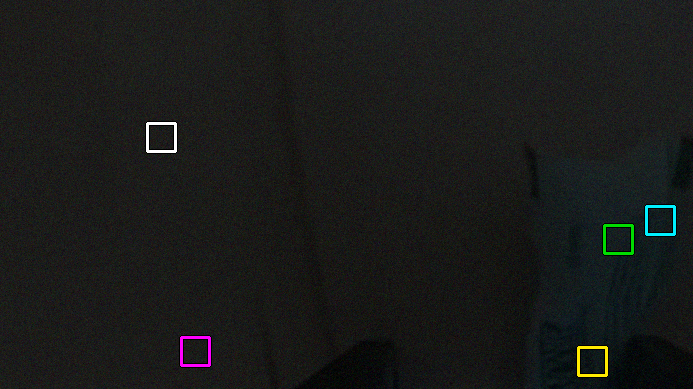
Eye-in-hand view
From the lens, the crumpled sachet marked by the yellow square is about four inches away.
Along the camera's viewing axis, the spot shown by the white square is four inches out.
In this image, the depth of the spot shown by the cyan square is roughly four inches.
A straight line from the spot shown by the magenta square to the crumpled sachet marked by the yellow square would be two inches long.
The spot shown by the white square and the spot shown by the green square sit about two inches from each other.
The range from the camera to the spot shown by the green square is four inches.
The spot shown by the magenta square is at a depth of four inches.
